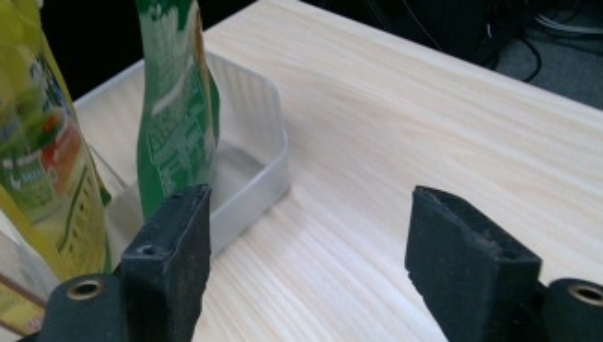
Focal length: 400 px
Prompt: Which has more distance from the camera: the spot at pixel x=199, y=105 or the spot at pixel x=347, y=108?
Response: spot at pixel x=347, y=108

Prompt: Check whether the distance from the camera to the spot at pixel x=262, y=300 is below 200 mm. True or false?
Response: false

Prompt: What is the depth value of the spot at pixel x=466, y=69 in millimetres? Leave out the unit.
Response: 410

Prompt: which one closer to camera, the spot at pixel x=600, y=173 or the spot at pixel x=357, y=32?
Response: spot at pixel x=600, y=173

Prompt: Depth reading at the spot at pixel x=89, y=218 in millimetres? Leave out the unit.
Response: 254

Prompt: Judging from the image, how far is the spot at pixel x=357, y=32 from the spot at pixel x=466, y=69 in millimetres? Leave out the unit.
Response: 136

